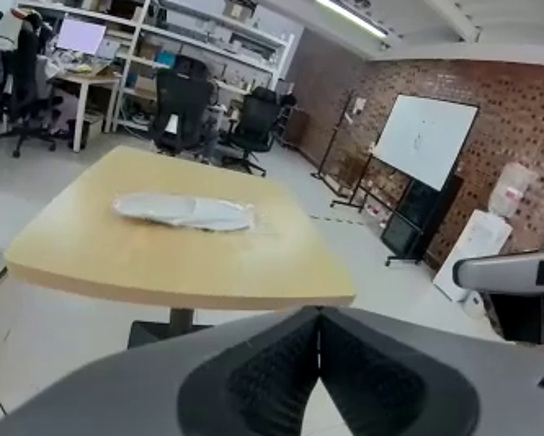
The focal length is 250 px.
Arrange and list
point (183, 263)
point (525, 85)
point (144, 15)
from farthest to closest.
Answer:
point (144, 15)
point (525, 85)
point (183, 263)

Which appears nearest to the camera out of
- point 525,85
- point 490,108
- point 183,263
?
point 183,263

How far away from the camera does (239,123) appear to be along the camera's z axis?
3.14m

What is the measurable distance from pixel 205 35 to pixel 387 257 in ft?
12.63

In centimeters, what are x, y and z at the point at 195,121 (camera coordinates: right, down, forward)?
(-71.1, -85.1, 211.8)

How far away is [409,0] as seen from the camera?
6.811 feet

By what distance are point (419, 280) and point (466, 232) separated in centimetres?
63.3

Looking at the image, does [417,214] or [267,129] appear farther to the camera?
[267,129]

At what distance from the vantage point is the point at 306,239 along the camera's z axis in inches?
24.05

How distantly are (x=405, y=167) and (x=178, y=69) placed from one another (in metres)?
2.40

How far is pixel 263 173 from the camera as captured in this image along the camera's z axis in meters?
3.39

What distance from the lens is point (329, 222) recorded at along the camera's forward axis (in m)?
2.67

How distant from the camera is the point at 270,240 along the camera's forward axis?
557mm

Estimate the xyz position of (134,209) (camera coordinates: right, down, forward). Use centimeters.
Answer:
(-26.7, -1.2, 46.4)

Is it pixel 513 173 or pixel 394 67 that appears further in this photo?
pixel 394 67

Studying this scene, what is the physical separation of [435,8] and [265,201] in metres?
2.92

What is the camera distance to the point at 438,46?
7.837 feet

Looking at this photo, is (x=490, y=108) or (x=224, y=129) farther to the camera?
(x=224, y=129)

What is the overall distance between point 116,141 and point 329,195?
294.6cm

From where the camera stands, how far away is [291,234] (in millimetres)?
614

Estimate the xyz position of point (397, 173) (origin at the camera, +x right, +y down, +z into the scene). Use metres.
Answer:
(1.424, -0.491, 2.532)

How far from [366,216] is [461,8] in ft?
9.50

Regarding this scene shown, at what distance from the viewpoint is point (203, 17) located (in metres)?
2.70
